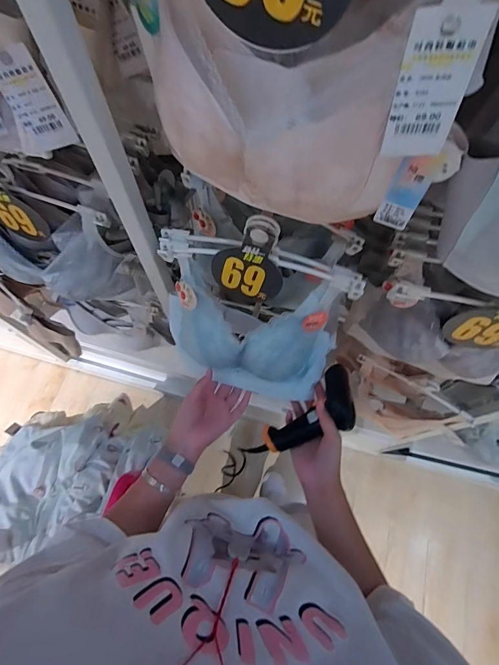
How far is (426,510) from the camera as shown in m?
1.420

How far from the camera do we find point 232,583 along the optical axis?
0.328 metres

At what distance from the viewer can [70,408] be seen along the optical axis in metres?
1.576

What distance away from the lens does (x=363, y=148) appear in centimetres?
27.4

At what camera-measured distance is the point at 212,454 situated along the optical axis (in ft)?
4.696

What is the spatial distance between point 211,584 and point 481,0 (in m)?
0.452

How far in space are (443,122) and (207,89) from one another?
6.68 inches

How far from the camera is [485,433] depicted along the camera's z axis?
808 millimetres

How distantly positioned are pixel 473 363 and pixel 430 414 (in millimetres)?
349

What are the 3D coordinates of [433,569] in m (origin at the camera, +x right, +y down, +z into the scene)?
(0.666, 0.858, 1.337)

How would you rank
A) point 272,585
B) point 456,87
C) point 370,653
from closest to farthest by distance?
point 456,87 → point 370,653 → point 272,585

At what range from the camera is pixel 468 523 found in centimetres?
138.0

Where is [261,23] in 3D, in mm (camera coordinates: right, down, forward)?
(7, -189, 226)

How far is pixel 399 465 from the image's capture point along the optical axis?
1477 millimetres

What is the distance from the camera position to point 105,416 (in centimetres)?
97.3

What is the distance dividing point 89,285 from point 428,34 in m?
0.548

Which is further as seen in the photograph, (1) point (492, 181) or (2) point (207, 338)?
(2) point (207, 338)

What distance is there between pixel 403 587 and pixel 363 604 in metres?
1.260

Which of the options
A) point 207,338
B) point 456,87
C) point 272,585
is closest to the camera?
point 456,87

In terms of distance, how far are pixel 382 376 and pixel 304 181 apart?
0.726m

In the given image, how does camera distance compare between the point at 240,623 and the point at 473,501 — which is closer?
the point at 240,623

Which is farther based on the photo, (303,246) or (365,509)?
(365,509)

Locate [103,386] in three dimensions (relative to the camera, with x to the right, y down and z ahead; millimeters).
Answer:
(-619, 229, 1566)
